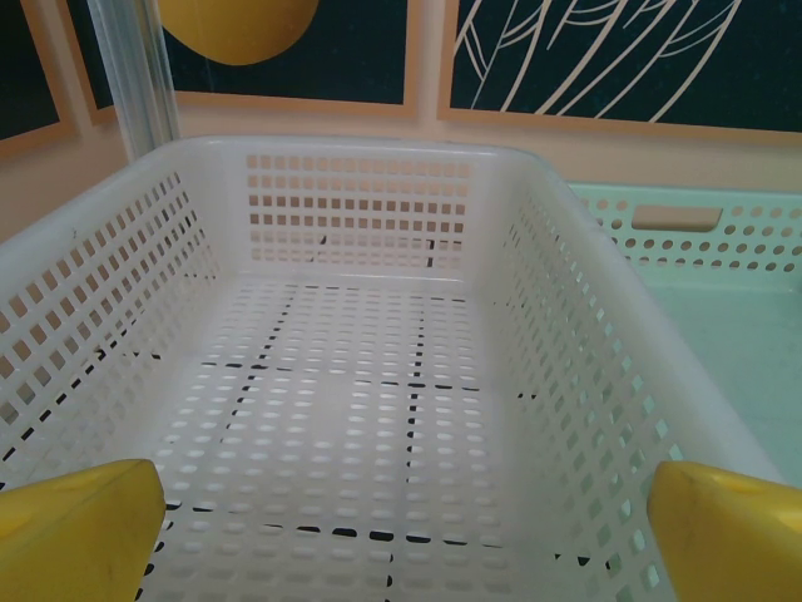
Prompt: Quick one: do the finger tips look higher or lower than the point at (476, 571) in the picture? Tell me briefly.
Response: The finger tips are higher in the picture.

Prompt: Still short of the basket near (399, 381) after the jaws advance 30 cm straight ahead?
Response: nope

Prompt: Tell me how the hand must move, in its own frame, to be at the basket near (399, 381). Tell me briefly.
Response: It's 0.2 cm left, 10.1 cm down and 17.5 cm forward.

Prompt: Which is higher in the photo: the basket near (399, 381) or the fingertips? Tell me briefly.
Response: In the photo, the basket near (399, 381) appears higher than the fingertips.

